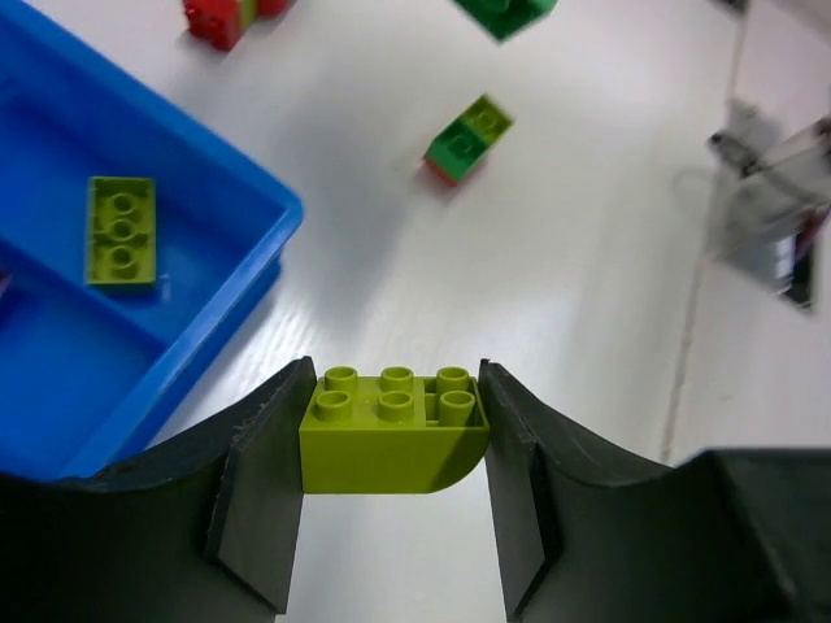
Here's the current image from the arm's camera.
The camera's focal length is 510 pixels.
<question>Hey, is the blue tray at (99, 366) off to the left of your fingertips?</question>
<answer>yes</answer>
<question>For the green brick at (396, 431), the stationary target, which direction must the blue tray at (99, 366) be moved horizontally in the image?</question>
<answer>right</answer>
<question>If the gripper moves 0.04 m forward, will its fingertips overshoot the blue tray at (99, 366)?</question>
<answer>no</answer>
